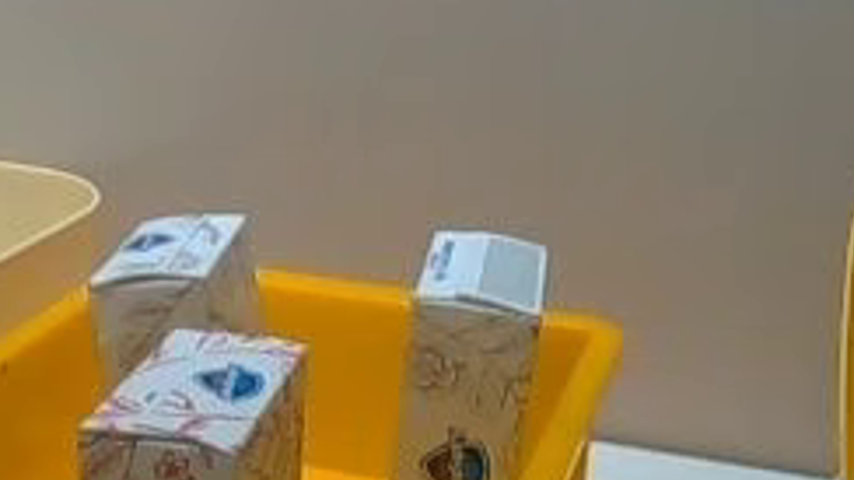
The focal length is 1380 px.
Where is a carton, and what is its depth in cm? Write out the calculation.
Position in the image: (477, 303)
Edge pixels: (399, 414), (520, 429)
Apparent span = sqrt((520 - 399)^2 + (429 - 414)^2) = 122 px
Actual span: about 3.4 cm
Depth = focal length * actual span / apparent span = 1380 * 3.4 / 122 = 38.5 cm
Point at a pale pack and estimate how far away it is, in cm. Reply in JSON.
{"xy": [183, 271], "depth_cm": 38.2}
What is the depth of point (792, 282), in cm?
48.9
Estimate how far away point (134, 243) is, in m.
0.41
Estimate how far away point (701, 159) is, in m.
0.48
